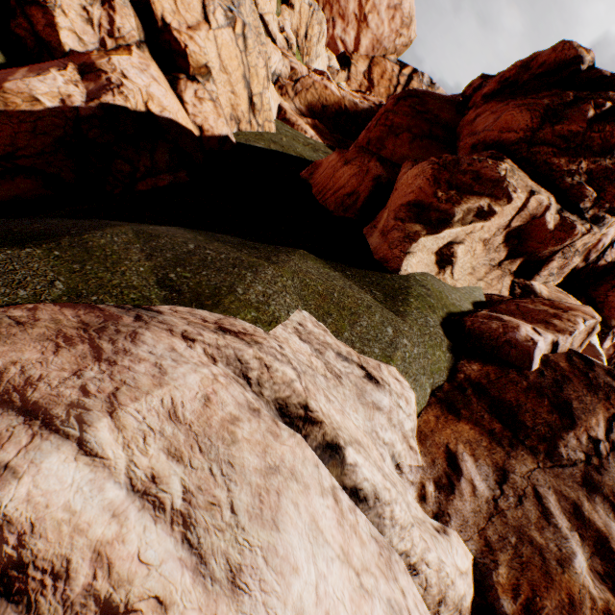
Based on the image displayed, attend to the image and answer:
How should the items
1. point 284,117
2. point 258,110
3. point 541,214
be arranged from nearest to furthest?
point 541,214 < point 258,110 < point 284,117

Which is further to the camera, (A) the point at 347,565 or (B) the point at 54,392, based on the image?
(B) the point at 54,392

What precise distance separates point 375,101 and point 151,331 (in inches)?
1722

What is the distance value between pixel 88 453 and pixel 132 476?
23 cm

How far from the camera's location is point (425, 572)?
2561 millimetres

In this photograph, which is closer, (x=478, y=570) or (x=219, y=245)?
(x=478, y=570)

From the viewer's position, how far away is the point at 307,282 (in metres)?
4.74

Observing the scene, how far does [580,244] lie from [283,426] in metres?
10.5

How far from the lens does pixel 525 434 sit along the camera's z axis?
4168 millimetres

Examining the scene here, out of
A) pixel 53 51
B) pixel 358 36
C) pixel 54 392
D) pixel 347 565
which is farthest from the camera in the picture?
pixel 358 36

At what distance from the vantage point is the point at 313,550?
1498mm

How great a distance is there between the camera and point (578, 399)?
4.61m

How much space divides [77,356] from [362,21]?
67262 millimetres

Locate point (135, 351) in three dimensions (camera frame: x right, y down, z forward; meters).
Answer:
(-1.27, 0.32, 2.26)

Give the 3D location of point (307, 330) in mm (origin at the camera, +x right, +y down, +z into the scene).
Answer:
(-6, 293, 3994)

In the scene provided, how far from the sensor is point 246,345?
283cm

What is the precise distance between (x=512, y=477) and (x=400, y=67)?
68.9 meters

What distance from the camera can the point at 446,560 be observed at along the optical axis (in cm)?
272

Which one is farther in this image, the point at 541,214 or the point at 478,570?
the point at 541,214

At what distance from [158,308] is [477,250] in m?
7.38

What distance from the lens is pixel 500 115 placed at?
8.70m

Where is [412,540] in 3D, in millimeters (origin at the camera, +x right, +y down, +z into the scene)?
(874, 1936, 2555)

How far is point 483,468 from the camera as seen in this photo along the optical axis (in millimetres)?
3822
